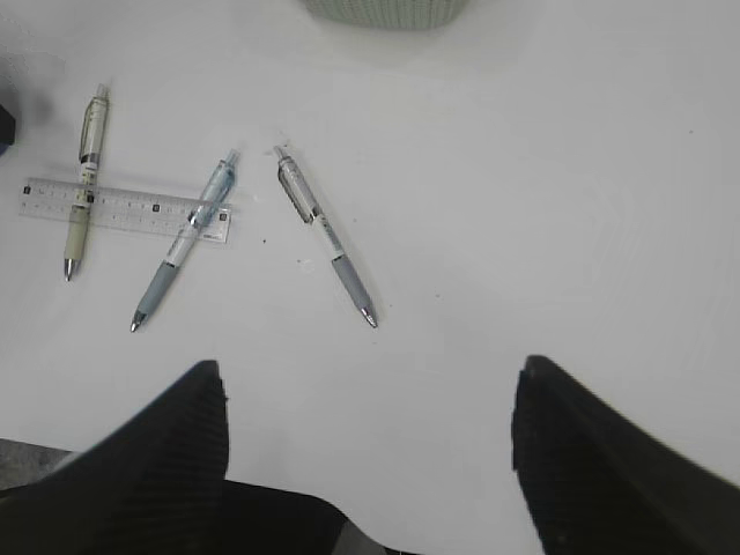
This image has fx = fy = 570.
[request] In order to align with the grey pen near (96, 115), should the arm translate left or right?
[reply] left
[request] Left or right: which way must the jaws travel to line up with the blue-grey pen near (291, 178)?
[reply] left
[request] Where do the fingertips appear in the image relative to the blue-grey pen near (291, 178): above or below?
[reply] below
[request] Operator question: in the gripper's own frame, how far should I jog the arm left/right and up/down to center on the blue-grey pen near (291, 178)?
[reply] left: 4.8 centimeters, then down: 4.5 centimeters
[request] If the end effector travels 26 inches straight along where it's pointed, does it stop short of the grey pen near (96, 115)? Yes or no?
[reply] no
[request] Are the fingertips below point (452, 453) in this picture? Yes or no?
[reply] no
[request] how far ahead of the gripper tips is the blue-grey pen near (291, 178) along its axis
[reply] 29.6 centimeters
